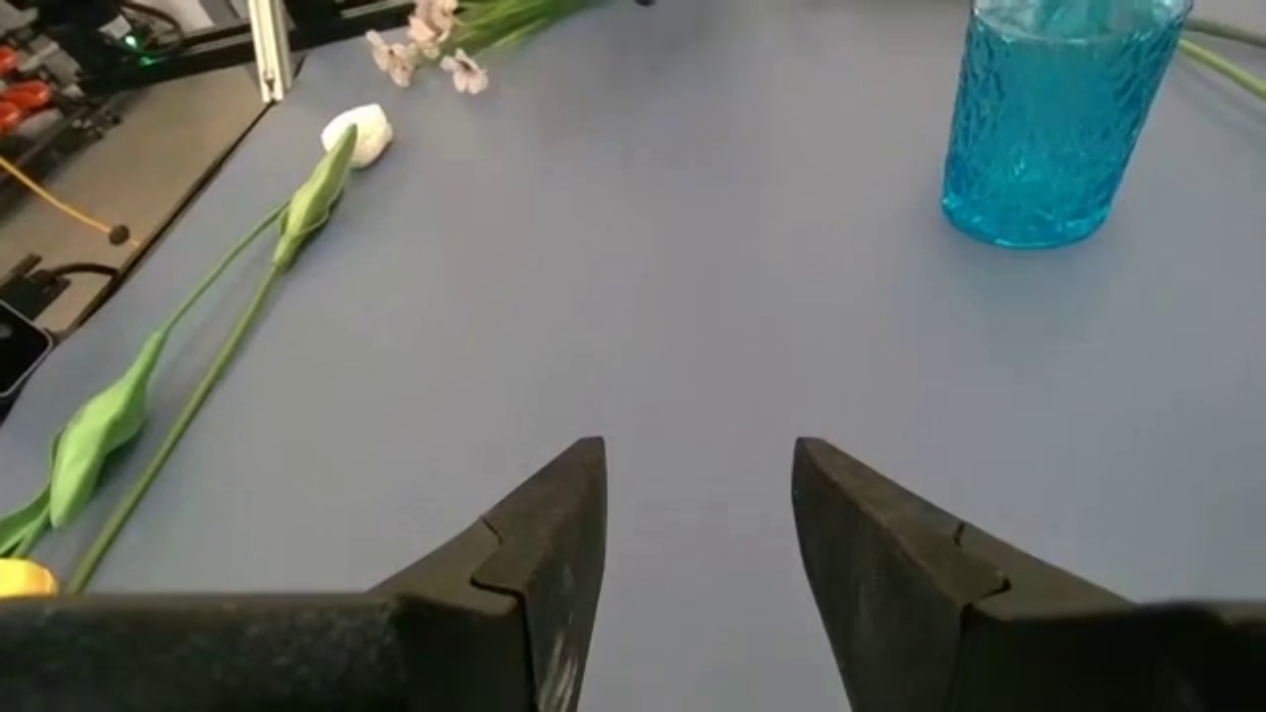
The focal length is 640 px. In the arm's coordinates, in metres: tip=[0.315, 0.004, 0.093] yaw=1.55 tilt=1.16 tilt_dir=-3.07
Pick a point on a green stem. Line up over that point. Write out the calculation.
Green stem: pixel (86, 570)
Spot straight below the gripper: (752, 668)
Gap right in the picture ≈ -0.249 m
Gap up in the picture ≈ 0.051 m
Picture right, in the arm's axes = (cos(yaw), sin(yaw)) = (cos(1.55), sin(1.55)) = (0.021, 1.000)
Picture up, in the arm's axes = (-sin(yaw), cos(yaw)) = (-1.000, 0.021)
Move = gap right × picture right + gap up × picture up = -0.249 × (0.021, 1.000) + 0.051 × (-1.000, 0.021) = (-0.056, -0.248) m
New position = tip + move = (0.315, 0.004) + (-0.056, -0.248) = (0.259, -0.244) m
Distance to move = √((-0.056)² + (-0.248)²) = 0.254 m
Lined up before the move (within 0.02 m)? 0.254 ≥ 0.02, so no
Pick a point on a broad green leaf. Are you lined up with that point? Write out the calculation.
Broad green leaf: pixel (313, 198)
Spot straight below the gripper: (752, 668)
Gap right in the picture ≈ -0.221 m
Gap up in the picture ≈ 0.265 m
Picture right, in the arm's axes = (cos(yaw), sin(yaw)) = (cos(1.55), sin(1.55)) = (0.021, 1.000)
Picture up, in the arm's axes = (-sin(yaw), cos(yaw)) = (-1.000, 0.021)
Move = gap right × picture right + gap up × picture up = -0.221 × (0.021, 1.000) + 0.265 × (-1.000, 0.021) = (-0.270, -0.215) m
New position = tip + move = (0.315, 0.004) + (-0.270, -0.215) = (0.045, -0.211) m
Distance to move = √((-0.270)² + (-0.215)²) = 0.345 m
Lined up (within 0.02 m)? 0.345 ≥ 0.02, so no
